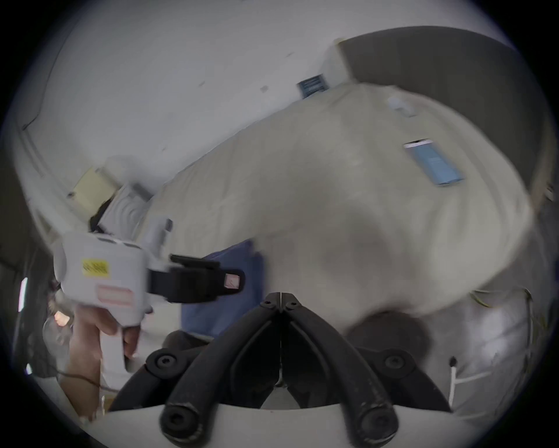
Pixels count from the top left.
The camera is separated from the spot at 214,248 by 15.6 inches.
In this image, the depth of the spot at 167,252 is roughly 20.3 inches.
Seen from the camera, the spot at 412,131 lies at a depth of 11.5 inches.
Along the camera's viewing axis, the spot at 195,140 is 43.6 inches out.
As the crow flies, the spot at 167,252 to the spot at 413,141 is 32.6 inches.
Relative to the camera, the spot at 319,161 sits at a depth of 15.2 inches.
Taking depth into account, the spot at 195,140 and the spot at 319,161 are 46.3 inches apart.
